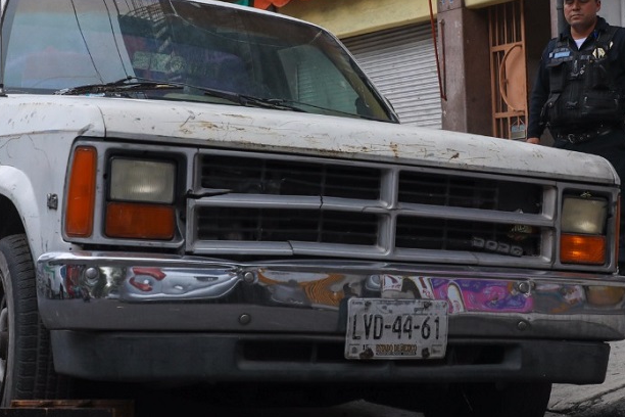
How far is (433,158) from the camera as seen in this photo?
3882mm

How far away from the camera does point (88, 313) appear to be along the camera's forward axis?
3.42m

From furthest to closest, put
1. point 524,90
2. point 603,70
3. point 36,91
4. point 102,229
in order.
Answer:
point 524,90
point 603,70
point 36,91
point 102,229

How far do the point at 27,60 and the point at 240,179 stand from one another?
1427 mm

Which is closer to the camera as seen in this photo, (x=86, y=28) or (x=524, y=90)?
(x=86, y=28)

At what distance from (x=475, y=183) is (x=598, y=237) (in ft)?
1.66

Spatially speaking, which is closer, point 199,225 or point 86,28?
point 199,225

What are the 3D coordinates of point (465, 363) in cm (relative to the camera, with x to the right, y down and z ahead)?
(47, 48, 391)

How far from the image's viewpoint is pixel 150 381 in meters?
3.59

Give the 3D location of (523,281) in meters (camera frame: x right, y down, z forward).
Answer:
(0.65, 0.23, 3.92)

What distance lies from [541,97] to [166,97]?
9.99 feet

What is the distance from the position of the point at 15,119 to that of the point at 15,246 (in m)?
0.43

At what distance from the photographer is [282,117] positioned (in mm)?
3821

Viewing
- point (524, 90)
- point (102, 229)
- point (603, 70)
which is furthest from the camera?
point (524, 90)

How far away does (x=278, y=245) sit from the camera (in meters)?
3.66

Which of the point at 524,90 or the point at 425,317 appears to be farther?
the point at 524,90

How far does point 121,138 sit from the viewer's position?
3.53 m

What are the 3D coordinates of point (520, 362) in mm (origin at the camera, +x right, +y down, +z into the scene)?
(645, 477, 3929)

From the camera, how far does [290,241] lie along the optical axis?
3709 mm

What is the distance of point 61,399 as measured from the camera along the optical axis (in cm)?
374

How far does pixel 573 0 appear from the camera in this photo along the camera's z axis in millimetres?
6636

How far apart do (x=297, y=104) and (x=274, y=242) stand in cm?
126

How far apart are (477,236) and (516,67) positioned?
7.57m
